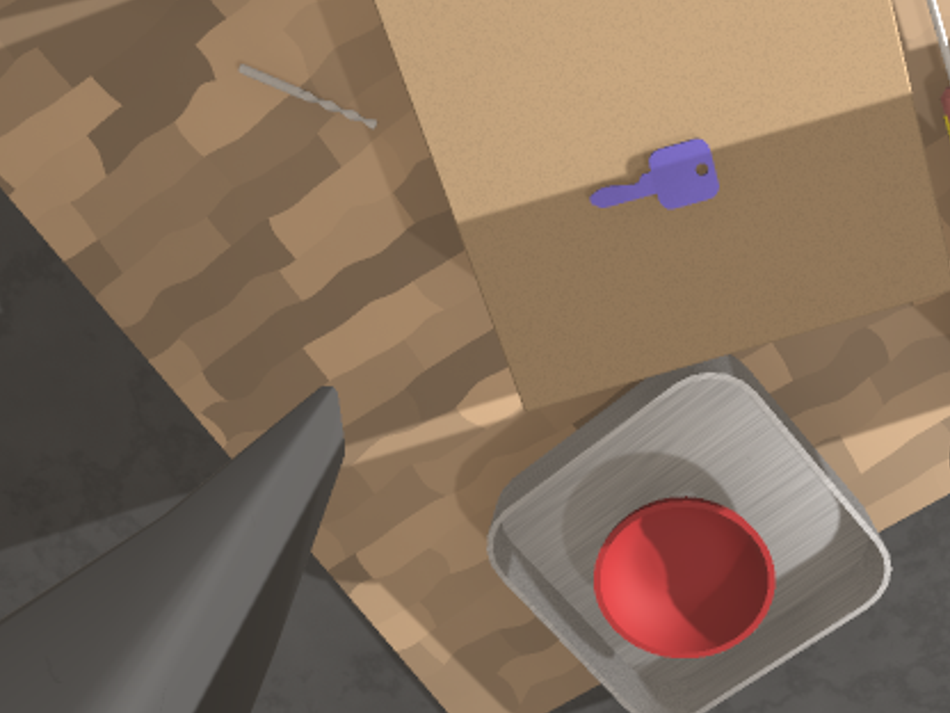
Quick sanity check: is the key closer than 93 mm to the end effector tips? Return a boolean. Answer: false
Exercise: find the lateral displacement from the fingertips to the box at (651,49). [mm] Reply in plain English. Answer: Laterally, the box at (651,49) lies away from the gripper tips by 8 mm to the right.
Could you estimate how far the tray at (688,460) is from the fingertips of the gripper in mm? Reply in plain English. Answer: The distance separating the tray from the fingertips is 260 mm.
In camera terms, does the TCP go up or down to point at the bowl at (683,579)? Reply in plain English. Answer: In this camera frame, the fingers aim at the bowl once they move down.
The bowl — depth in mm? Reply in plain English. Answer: The bowl sits 402 mm from the camera.
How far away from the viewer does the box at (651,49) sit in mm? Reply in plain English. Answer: The box at (651,49) lies at roughly 259 mm from the camera.
